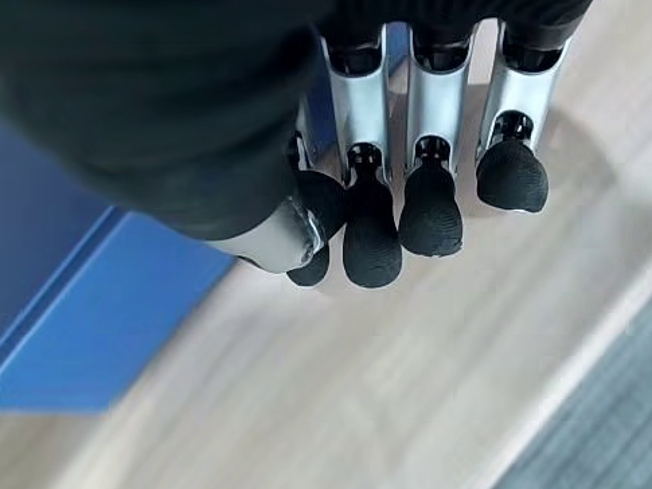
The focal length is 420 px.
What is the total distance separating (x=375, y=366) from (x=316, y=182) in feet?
0.231

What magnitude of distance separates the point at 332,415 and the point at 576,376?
78 millimetres

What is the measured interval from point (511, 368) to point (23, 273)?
162 mm

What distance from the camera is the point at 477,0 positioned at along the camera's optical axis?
0.069 m

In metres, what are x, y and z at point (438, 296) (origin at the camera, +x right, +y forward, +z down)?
(0.039, 0.145, 0.018)

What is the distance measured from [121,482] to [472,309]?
0.506 ft

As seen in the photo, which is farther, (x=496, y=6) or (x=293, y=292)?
(x=293, y=292)

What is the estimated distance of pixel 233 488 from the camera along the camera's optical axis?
15.4 cm

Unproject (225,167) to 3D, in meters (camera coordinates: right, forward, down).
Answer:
(-0.015, 0.065, -0.012)

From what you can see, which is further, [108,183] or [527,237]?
[527,237]

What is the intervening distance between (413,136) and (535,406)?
0.287 feet

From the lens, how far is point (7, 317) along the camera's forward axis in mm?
144

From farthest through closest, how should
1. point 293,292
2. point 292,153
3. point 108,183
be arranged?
point 293,292, point 292,153, point 108,183

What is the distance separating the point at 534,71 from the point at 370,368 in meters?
0.103

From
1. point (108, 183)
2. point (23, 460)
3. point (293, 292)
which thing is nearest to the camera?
point (108, 183)

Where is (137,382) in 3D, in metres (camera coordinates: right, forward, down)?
(-0.081, 0.189, 0.060)

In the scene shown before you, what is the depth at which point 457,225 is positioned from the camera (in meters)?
0.111

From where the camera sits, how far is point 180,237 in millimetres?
154

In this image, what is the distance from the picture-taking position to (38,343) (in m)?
0.144

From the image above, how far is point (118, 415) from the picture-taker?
187 mm

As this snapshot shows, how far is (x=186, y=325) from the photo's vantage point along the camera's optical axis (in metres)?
0.187

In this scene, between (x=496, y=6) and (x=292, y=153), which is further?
(x=292, y=153)

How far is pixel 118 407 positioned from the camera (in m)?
0.188
